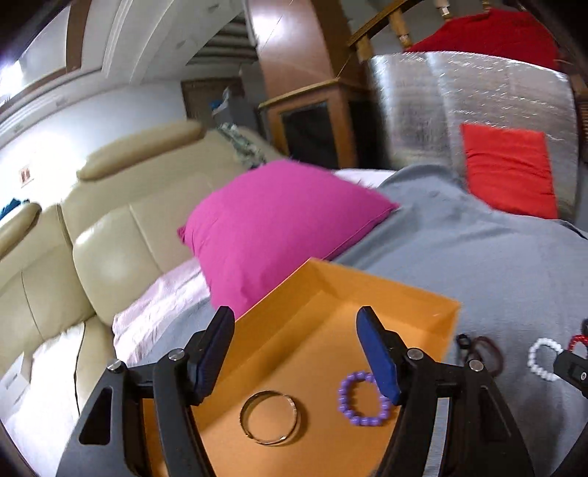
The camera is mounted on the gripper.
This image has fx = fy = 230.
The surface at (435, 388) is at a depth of 0.05 m.
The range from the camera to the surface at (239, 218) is 0.38 m.
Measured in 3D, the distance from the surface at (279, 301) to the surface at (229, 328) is 0.17 m.
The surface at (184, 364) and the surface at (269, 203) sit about 0.35 m from each other.
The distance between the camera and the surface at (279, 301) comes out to 0.27 m.
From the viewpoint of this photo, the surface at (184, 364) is 0.07 m away.
